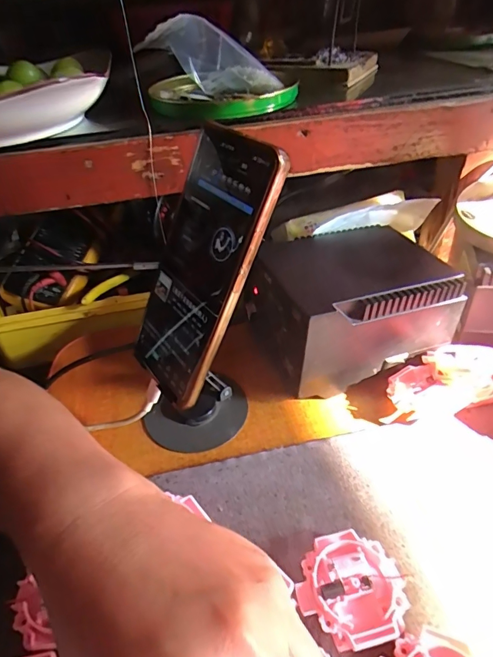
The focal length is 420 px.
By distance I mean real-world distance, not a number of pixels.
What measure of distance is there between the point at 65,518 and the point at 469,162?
1.444 ft

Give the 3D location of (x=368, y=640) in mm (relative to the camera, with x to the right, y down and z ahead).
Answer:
(59, 151, 207)

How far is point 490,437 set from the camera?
0.304 metres

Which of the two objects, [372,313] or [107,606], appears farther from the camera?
[372,313]

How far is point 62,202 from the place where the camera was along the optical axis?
33.9 centimetres

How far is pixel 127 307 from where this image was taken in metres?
0.444

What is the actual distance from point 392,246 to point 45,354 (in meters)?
0.384

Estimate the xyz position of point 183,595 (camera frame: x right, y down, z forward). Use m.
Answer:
(-0.022, 0.091, 0.143)

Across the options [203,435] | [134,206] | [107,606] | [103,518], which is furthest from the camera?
[134,206]

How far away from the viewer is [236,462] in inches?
11.64

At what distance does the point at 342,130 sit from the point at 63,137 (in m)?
0.226

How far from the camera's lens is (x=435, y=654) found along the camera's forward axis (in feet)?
0.661

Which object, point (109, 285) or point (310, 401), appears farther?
point (109, 285)

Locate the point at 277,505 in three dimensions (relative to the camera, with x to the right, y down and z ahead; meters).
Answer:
(0.019, 0.113, 0.270)

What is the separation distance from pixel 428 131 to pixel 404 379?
22.3cm

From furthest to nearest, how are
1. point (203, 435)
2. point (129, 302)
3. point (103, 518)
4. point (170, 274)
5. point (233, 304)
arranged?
point (129, 302), point (203, 435), point (170, 274), point (233, 304), point (103, 518)

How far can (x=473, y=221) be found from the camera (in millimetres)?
361

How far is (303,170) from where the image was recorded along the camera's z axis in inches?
14.58

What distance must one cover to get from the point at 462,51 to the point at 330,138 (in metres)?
0.344

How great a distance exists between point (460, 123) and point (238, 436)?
338 millimetres

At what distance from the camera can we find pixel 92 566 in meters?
0.155

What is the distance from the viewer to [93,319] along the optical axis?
1.449 feet
